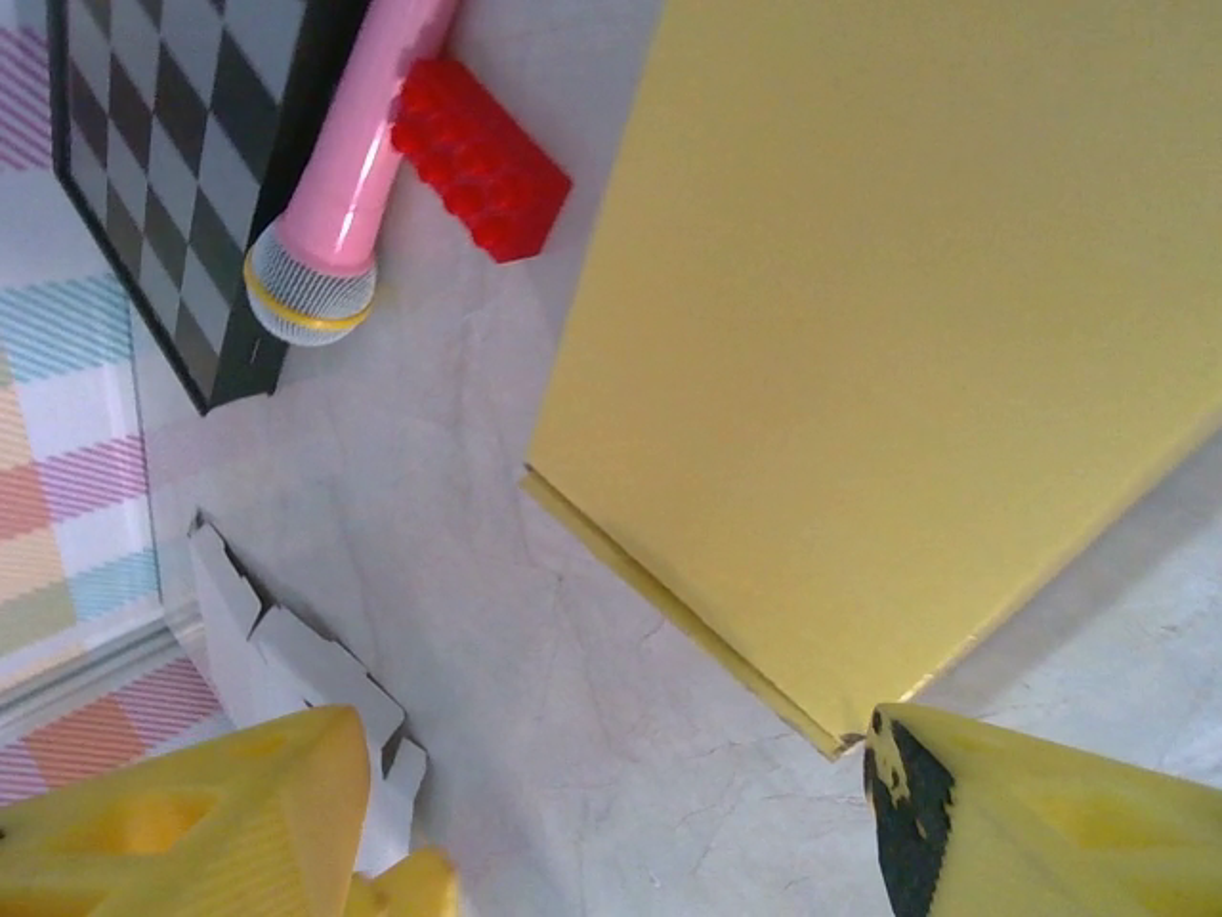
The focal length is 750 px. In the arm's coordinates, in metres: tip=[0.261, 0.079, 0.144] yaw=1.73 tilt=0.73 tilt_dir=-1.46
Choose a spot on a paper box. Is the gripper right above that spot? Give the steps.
Paper box: at (892, 335)
Spot straight below the gripper: (921, 477)
Offset right in the picture ≈ -0.011 m
Offset up in the picture ≈ 0.029 m
Picture right, in the arm's axes = (cos(yaw), sin(yaw)) = (cos(1.73), sin(1.73)) = (-0.159, 0.987)
Picture up, in the arm's axes = (-sin(yaw), cos(yaw)) = (-0.987, -0.159)
Move = offset right × picture right + offset up × picture up = -0.011 × (-0.159, 0.987) + 0.029 × (-0.987, -0.159) = (-0.027, -0.015) m
New position = tip + move = (0.261, 0.079) + (-0.027, -0.015) = (0.234, 0.064) m
Length of the move = √((-0.027)² + (-0.015)²) = 0.031 m
Lined up (within 0.02 m)? 0.031 ≥ 0.02, so no
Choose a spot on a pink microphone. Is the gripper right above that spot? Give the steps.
Pink microphone: at (312, 268)
Spot straight below the gripper: (921, 477)
Offset right in the picture ≈ -0.236 m
Offset up in the picture ≈ 0.021 m
Picture right, in the arm's axes = (cos(yaw), sin(yaw)) = (cos(1.73), sin(1.73)) = (-0.159, 0.987)
Picture up, in the arm's axes = (-sin(yaw), cos(yaw)) = (-0.987, -0.159)
Move = offset right × picture right + offset up × picture up = -0.236 × (-0.159, 0.987) + 0.021 × (-0.987, -0.159) = (0.017, -0.236) m
New position = tip + move = (0.261, 0.079) + (0.017, -0.236) = (0.278, -0.157) m
Length of the move = √(0.017² + (-0.236)²) = 0.237 m
Lined up (within 0.02 m)? 0.237 ≥ 0.02, so no
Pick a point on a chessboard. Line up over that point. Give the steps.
Chessboard: at (188, 104)
Spot straight below the gripper: (921, 477)
Offset right in the picture ≈ -0.306 m
Offset up in the picture ≈ 0.081 m
Picture right, in the arm's axes = (cos(yaw), sin(yaw)) = (cos(1.73), sin(1.73)) = (-0.159, 0.987)
Picture up, in the arm's axes = (-sin(yaw), cos(yaw)) = (-0.987, -0.159)
Move = offset right × picture right + offset up × picture up = -0.306 × (-0.159, 0.987) + 0.081 × (-0.987, -0.159) = (-0.031, -0.315) m
New position = tip + move = (0.261, 0.079) + (-0.031, -0.315) = (0.230, -0.236) m
Length of the move = √((-0.031)² + (-0.315)²) = 0.317 m
Lined up before moving (within 0.02 m)? 0.317 ≥ 0.02, so no
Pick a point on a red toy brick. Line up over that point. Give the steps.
Red toy brick: at (499, 182)
Spot straight below the gripper: (921, 477)
Offset right in the picture ≈ -0.142 m
Offset up in the picture ≈ 0.053 m
Picture right, in the arm's axes = (cos(yaw), sin(yaw)) = (cos(1.73), sin(1.73)) = (-0.159, 0.987)
Picture up, in the arm's axes = (-sin(yaw), cos(yaw)) = (-0.987, -0.159)
Move = offset right × picture right + offset up × picture up = -0.142 × (-0.159, 0.987) + 0.053 × (-0.987, -0.159) = (-0.030, -0.149) m
New position = tip + move = (0.261, 0.079) + (-0.030, -0.149) = (0.231, -0.070) m
Length of the move = √((-0.030)² + (-0.149)²) = 0.152 m
Lined up before moving (within 0.02 m)? 0.152 ≥ 0.02, so no
